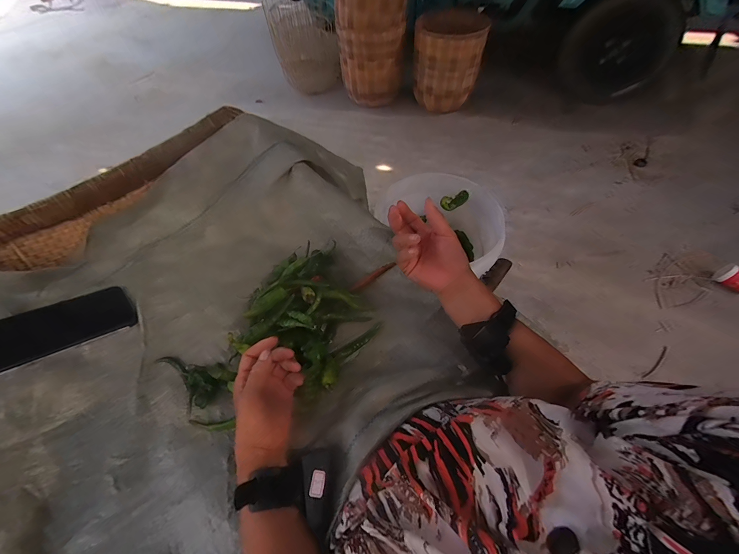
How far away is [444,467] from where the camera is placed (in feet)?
0.95

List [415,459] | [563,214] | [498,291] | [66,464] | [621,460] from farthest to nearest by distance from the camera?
[563,214]
[498,291]
[66,464]
[415,459]
[621,460]

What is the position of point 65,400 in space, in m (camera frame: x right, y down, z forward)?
(-0.409, 0.167, 0.423)

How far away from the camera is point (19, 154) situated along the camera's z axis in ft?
5.61

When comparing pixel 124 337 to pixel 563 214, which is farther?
pixel 563 214

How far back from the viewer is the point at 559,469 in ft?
0.74

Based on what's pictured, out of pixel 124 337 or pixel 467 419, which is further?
pixel 124 337

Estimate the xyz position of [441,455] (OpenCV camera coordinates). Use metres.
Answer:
(0.068, 0.170, 0.299)

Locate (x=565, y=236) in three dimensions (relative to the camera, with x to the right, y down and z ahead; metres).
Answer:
(0.756, -0.156, 1.211)

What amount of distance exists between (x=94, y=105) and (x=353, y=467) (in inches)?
105.95

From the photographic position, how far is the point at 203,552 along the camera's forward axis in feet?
1.11

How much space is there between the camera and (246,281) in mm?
544

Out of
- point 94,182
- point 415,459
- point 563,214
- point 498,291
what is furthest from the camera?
point 563,214

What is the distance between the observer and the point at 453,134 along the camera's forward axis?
1.61 meters

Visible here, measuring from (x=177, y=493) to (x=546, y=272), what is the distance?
3.854ft

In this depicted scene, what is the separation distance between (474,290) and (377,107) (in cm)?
169.0

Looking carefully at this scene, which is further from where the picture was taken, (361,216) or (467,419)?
(361,216)

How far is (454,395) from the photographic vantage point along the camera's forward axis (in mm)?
413

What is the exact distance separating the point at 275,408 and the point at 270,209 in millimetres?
346

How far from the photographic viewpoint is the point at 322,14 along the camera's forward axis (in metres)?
1.79

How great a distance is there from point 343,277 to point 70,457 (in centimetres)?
42.9

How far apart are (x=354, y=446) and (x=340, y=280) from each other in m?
0.27

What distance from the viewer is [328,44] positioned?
70.81 inches
